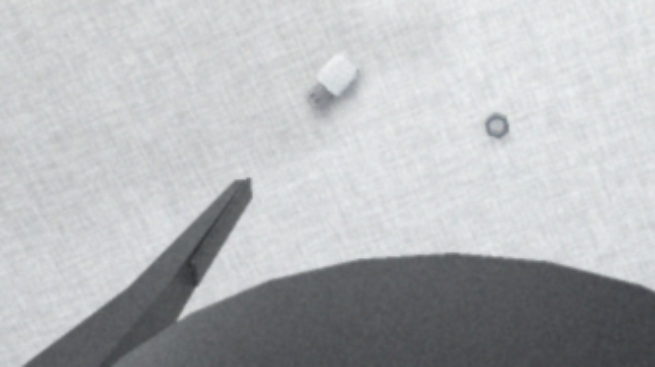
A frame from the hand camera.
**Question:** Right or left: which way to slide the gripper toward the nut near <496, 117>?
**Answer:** Going by the photo, right.

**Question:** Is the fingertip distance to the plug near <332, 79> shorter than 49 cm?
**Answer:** yes

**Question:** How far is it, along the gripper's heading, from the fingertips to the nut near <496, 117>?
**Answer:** Close to 26 cm.

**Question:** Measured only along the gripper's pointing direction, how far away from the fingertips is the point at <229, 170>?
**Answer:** Around 27 cm forward.

